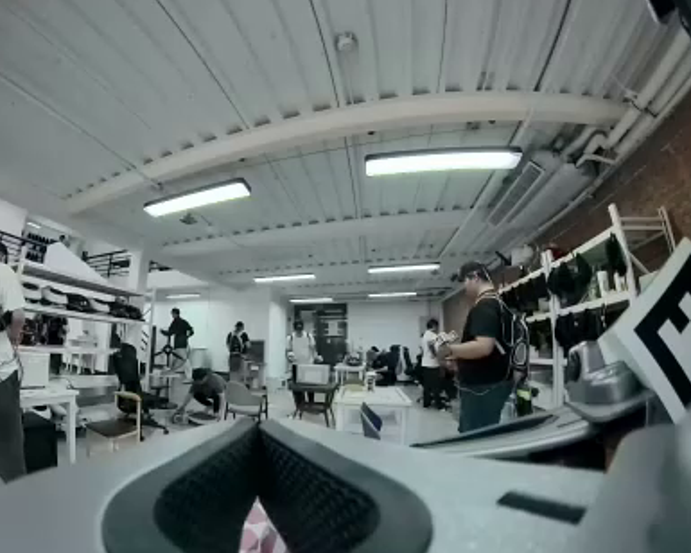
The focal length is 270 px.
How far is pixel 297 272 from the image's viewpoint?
5219mm

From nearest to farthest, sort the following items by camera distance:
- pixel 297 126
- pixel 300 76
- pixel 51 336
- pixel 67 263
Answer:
pixel 300 76 < pixel 297 126 < pixel 51 336 < pixel 67 263

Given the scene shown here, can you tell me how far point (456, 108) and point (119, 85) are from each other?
7.643 ft

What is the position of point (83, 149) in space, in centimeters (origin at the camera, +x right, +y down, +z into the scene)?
(-223.3, -123.8, 155.8)

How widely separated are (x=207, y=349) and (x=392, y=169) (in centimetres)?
500.5

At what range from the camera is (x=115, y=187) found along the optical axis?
2.004 meters

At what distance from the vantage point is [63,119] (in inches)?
44.90

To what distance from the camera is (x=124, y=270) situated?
5358 mm

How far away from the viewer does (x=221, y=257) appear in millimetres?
4570

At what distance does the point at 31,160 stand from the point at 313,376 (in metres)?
4.309

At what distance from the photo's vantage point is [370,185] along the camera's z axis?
10.052ft

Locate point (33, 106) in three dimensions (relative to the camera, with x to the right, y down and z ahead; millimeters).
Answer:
(-2150, -1387, 943)

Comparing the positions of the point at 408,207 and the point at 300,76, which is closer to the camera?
the point at 300,76

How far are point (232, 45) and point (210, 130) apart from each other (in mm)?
787

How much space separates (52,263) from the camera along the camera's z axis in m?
4.261

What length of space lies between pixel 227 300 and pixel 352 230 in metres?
3.193

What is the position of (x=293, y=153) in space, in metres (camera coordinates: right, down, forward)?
(-0.430, -1.141, 2.364)

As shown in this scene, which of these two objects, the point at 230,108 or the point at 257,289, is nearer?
the point at 230,108

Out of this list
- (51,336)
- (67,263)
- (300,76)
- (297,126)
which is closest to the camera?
(300,76)

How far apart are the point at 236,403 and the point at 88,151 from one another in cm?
302.8

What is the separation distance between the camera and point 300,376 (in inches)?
144.97

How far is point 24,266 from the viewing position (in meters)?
1.343

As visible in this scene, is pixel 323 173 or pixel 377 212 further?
pixel 377 212
